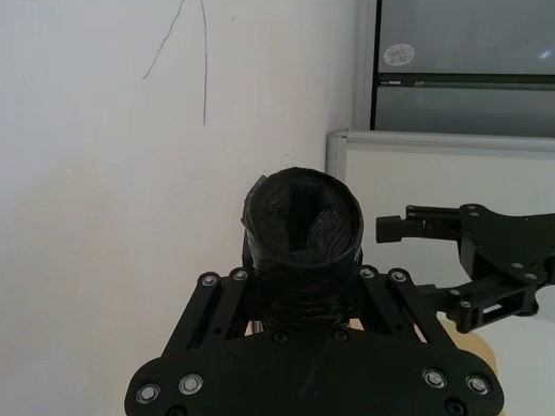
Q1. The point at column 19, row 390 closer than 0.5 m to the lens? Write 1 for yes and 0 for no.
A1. 1

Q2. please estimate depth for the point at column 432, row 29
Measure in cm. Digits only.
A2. 88.2

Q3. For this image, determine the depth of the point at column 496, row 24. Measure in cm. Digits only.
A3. 84.2

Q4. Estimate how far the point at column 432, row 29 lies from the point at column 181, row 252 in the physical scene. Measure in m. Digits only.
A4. 0.793

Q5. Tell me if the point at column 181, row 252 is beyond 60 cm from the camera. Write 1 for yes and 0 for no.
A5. 0

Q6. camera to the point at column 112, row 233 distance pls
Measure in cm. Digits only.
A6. 27.2

